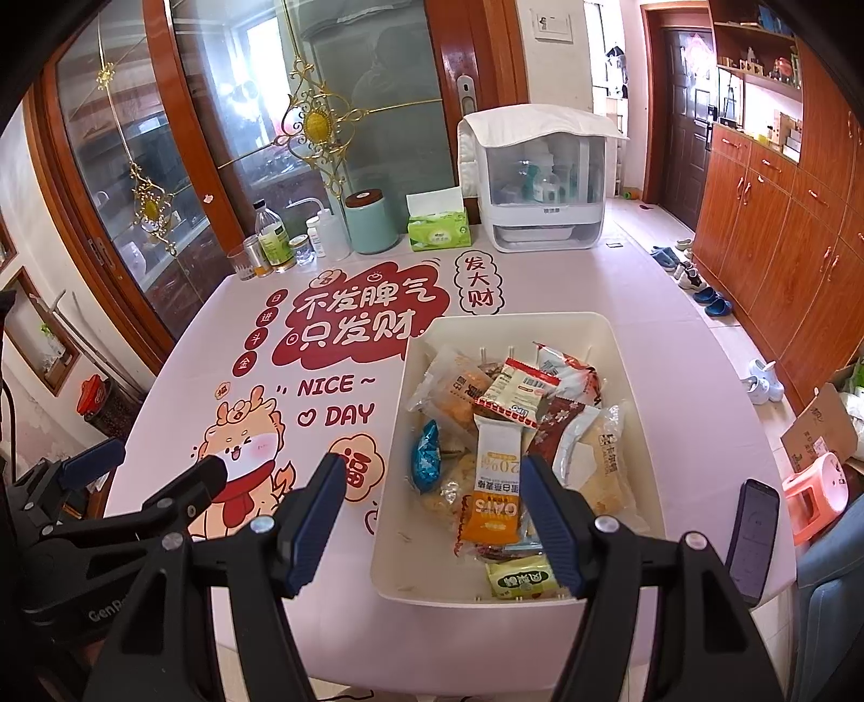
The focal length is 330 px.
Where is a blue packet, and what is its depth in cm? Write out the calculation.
Pixel: (429, 457)
Opposite edges: (425, 424), (425, 492)
Size in the image = 492 − 424 = 68 px
Real size ≈ 7.2 cm
Depth = focal length × real size / size in the image = 330 × 7.2 / 68 = 34.9 cm
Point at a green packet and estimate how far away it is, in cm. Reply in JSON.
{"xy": [520, 579], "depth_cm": 23.7}
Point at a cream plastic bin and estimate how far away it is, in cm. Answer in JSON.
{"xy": [618, 378], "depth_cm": 32.2}
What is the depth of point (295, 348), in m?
0.547
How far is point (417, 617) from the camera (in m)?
0.259
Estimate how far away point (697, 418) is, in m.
0.337
